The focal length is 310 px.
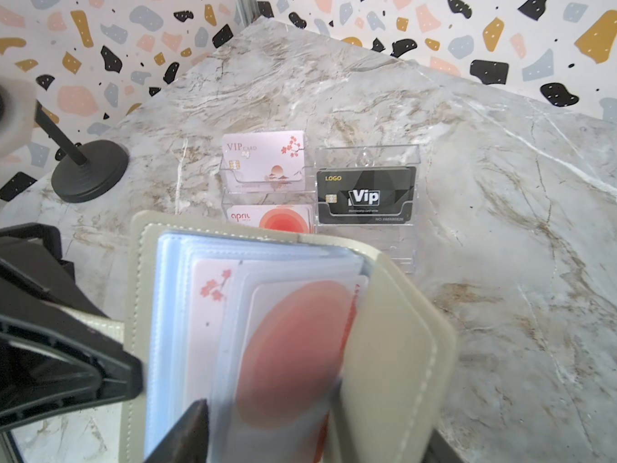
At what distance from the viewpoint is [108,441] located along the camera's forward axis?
0.922ft

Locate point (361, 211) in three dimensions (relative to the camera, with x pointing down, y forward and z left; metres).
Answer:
(-0.018, 0.314, -0.054)

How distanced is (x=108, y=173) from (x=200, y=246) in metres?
0.46

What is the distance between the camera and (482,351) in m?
0.28

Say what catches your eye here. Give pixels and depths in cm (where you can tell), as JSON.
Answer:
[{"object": "red-circle card", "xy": [293, 354]}, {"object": "blossom card", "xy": [204, 302], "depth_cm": 9.8}, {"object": "black card", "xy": [364, 197], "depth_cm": 30.7}, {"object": "tray", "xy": [366, 156]}, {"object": "pink card", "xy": [265, 161], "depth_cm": 31.9}]

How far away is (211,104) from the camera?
1.785 feet

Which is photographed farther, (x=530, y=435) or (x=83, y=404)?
(x=530, y=435)

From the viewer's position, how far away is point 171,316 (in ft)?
0.33

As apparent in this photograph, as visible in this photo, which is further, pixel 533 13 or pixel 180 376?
pixel 533 13

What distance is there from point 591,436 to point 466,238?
0.610 ft

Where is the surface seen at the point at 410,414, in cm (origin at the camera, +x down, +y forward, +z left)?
(3.5, 6.1, -2.1)

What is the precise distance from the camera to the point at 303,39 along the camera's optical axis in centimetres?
62.1

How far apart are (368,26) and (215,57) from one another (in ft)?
1.00

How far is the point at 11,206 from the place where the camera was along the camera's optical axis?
0.47 metres

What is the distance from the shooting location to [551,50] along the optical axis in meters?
0.43

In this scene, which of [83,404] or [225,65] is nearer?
[83,404]

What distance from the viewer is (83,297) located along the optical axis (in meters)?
0.12

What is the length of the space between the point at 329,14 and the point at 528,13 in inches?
13.24
